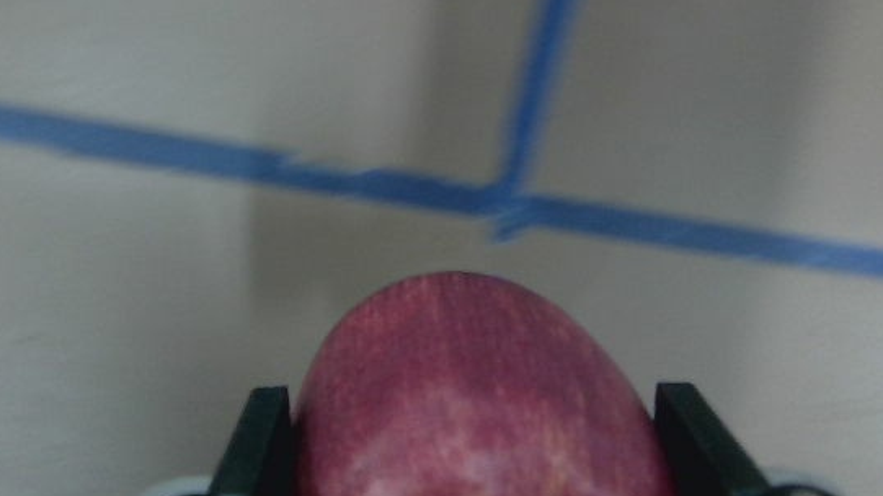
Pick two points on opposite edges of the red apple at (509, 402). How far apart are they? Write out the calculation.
Real size: about 6.4 cm
Endpoints: (297, 402), (640, 402)
Size in pixels = 640 - 297 = 343 px
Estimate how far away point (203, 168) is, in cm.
20.5
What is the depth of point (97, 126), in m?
0.198
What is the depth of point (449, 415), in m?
0.122
